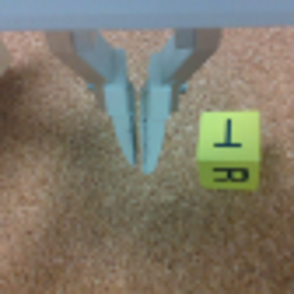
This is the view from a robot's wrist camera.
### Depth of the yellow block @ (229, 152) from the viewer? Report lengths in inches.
8

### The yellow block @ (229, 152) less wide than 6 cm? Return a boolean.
True

